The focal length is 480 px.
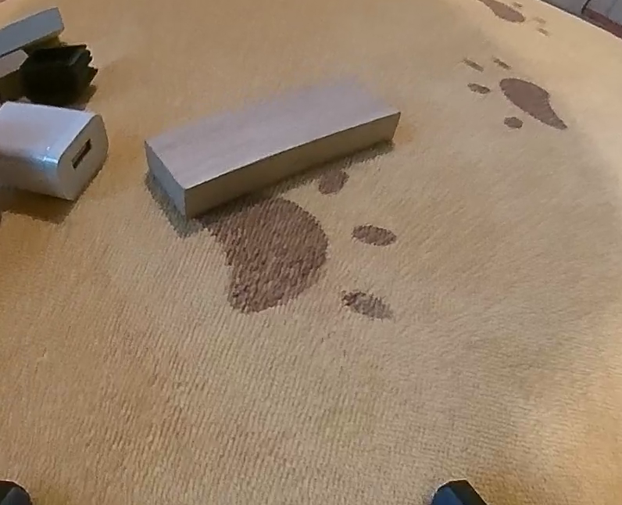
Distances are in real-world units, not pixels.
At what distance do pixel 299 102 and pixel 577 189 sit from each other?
127 millimetres

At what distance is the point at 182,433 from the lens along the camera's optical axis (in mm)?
109

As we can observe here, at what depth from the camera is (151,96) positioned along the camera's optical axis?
0.188 meters

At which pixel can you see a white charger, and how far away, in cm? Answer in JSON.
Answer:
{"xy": [48, 149], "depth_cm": 13.6}

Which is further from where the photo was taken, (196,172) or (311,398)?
(196,172)

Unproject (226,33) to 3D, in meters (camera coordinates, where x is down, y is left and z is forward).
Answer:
(-0.114, 0.038, 0.227)

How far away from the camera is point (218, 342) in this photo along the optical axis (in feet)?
0.410

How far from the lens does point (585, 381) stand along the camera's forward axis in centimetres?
13.5

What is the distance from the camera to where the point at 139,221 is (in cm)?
14.7

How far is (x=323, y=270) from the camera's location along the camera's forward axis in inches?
5.69

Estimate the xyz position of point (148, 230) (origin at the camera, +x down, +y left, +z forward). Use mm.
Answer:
(-8, 50, 145)

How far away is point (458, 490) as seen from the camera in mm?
97

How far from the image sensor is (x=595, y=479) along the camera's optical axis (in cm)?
11.6

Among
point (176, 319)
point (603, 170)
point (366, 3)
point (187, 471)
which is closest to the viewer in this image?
point (187, 471)

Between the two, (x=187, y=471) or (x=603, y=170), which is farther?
(x=603, y=170)

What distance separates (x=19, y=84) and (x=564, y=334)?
23.9cm

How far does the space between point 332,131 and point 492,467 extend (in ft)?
0.380

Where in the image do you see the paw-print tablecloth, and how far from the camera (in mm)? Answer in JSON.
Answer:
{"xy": [232, 345], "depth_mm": 125}

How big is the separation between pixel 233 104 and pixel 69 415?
134mm

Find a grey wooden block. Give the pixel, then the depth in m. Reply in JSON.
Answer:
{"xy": [271, 145], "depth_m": 0.154}
